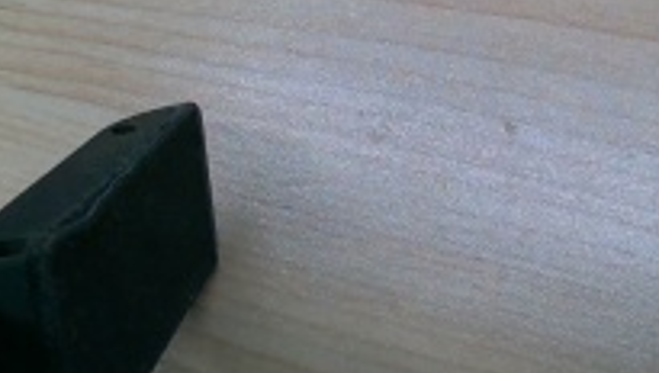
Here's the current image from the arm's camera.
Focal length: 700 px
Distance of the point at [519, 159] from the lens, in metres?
0.102 metres
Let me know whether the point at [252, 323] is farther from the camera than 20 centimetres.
Nope
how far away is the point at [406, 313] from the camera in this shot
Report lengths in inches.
3.8 inches
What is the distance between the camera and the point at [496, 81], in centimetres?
10.7 centimetres
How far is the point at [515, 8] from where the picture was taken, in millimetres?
111 millimetres
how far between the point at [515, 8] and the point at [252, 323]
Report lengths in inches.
2.5 inches
